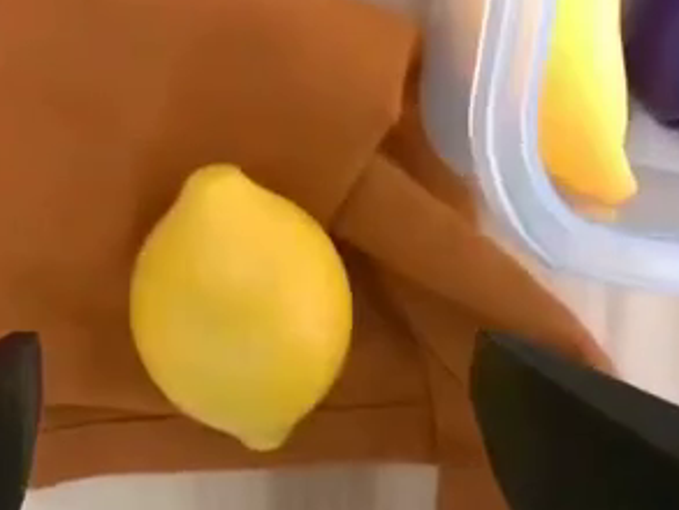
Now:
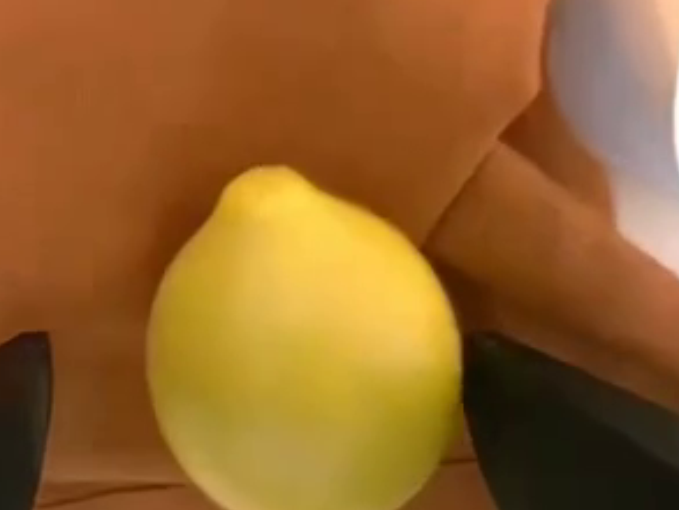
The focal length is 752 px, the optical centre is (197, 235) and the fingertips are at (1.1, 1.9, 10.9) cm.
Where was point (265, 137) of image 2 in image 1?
[217, 146]
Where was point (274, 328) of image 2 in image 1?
[223, 287]
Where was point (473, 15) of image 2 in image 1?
[357, 67]
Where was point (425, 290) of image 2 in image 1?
[326, 258]
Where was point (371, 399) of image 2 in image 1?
[292, 342]
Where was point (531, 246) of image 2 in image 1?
[400, 227]
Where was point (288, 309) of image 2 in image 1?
[233, 273]
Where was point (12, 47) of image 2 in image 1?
[40, 86]
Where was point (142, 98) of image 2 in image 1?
[131, 118]
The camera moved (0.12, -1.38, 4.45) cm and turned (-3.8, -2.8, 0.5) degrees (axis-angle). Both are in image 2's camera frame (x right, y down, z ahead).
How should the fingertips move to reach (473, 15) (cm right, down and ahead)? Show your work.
Same point in image 1: (357, 67)
Lens distortion: small
Without the rotation = (357, 67) rotated by (3.8, 2.8, -0.5) degrees = (397, 10)
Disparity in x = 397 − 473 = -76 px
Pixels from centre = 397 − 197 = 200 px
Depth = (focal length × move right − pixels from centre × move ahead) ÷ disparity = (752 × 0.12 − 200 × 4.45) ÷ (-76) = (90.24 − 890) ÷ (-76) = -799.76 ÷ (-76) = 10.5 cm
Right of the camera = (x − centre x) × depth ÷ focal length = (473 − 197) × 10.5 ÷ 752 = 3.9 cm
Down from the camera = (y − centre y) × depth ÷ focal length = (15 − 235) × 10.5 ÷ 752 = -3.1 cm
From the fingertips = (right, down, depth) − fingertips = (3.9, -3.1, 10.5) − (1.1, 1.9, 10.9) = (2.8, -5.0, -0.4) cm
Would closing now pinch that exact spot? no
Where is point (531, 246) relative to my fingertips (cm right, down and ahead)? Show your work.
Same point in image 1: (400, 227)
Lens distortion: small
Without the rotation = (400, 227) rotated by (3.8, 2.8, -0.5) degrees = (440, 175)
Disparity in x = 440 − 531 = -91 px
Pixels from centre = 440 − 197 = 243 px
Depth = (focal length × move right − pixels from centre × move ahead) ÷ disparity = (752 × 0.12 − 243 × 4.45) ÷ (-91) = (90.24 − 1081.35) ÷ (-91) = -991.11 ÷ (-91) = 10.9 cm
Right of the camera = (x − centre x) × depth ÷ focal length = (531 − 197) × 10.9 ÷ 752 = 4.8 cm
Down from the camera = (y − centre y) × depth ÷ focal length = (246 − 235) × 10.9 ÷ 752 = 0.2 cm
From the fingertips = (right, down, depth) − fingertips = (4.8, 0.2, 10.9) − (1.1, 1.9, 10.9) = (3.7, -1.7, 0.0) cm
Would closing now pinch that exact spot? maybe
